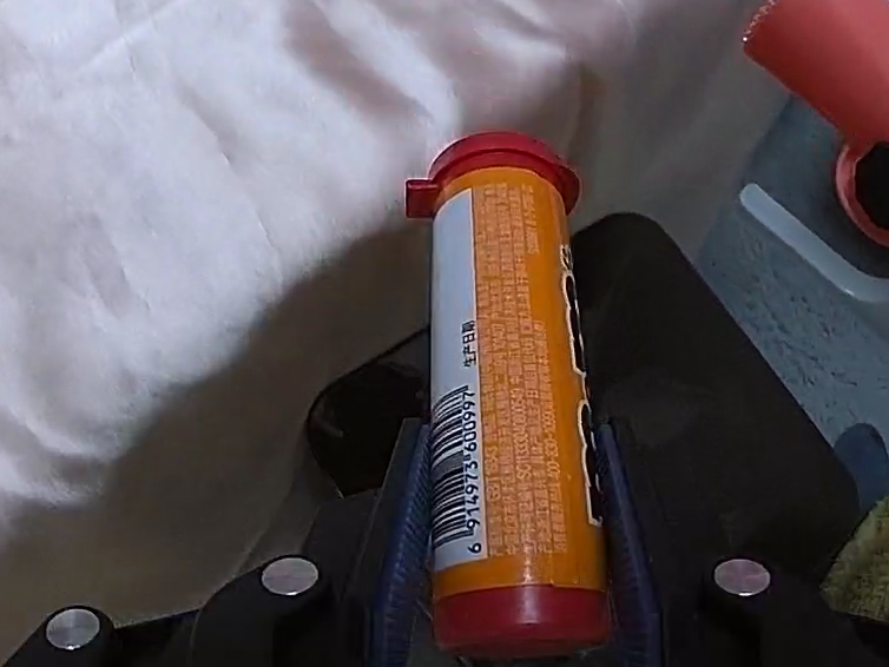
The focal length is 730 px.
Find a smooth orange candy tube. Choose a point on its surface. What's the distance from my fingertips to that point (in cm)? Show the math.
Where the fingertips would meet: at (518, 447), depth ≈ 13.1 cm
Smooth orange candy tube: at (511, 394), depth ≈ 11.1 cm
Ahead = object depth - fingertip depth = 11.1 - 13.1 = -2.0 cm
Right of the fingertips ≈ -0.1 cm
Down from the fingertips ≈ -1.4 cm
Straight-line distance = √(ahead² + right² + down²) = √((-2.0)² + (-0.1)² + (-1.4)²) = 2.4 cm
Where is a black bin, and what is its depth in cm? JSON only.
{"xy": [705, 394], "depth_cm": 32.5}
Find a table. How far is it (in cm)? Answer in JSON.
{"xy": [45, 158], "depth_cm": 15.7}
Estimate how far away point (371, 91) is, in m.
0.177
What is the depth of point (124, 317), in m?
0.142
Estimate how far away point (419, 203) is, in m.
0.155
